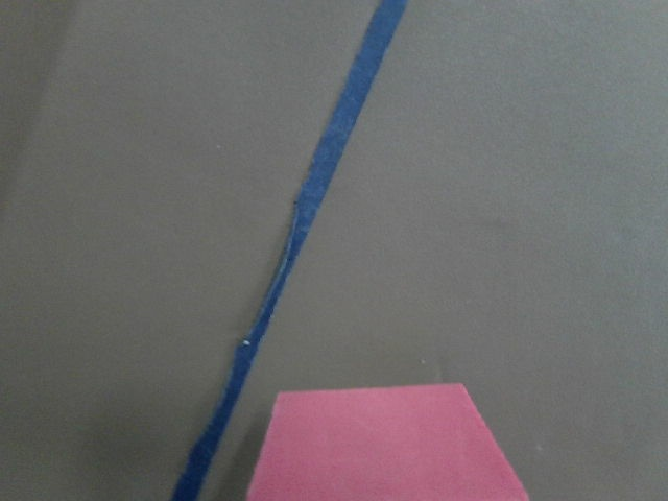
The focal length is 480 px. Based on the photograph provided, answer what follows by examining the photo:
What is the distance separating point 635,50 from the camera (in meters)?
0.177

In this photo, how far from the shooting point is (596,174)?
0.181 meters

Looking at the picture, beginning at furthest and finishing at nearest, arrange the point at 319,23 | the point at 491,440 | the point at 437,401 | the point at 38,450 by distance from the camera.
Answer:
the point at 38,450 → the point at 319,23 → the point at 437,401 → the point at 491,440

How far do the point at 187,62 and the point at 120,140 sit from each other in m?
0.040

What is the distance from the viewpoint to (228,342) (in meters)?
0.195

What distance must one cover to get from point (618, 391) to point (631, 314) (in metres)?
0.031

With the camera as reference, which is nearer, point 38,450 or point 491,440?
point 491,440

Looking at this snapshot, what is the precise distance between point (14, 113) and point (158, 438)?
0.144 metres

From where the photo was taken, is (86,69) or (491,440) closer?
(491,440)

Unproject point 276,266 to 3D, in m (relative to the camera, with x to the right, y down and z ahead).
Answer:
(-0.023, 0.007, 0.191)

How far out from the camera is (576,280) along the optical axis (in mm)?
185

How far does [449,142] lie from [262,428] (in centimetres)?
13.6

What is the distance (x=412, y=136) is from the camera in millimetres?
184

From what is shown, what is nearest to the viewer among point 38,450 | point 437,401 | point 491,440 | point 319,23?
point 491,440

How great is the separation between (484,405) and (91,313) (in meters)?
0.163

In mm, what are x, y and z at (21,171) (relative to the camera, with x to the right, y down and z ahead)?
(-126, -31, 193)

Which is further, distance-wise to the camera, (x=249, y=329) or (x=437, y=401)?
(x=249, y=329)

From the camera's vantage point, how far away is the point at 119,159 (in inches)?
7.51

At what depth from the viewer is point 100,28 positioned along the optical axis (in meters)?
0.186

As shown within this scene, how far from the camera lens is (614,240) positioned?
18.3 centimetres

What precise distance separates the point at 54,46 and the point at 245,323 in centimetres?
13.2

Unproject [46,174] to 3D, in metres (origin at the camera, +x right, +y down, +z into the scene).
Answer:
(-0.116, -0.030, 0.193)

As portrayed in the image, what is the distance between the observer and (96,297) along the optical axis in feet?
0.644
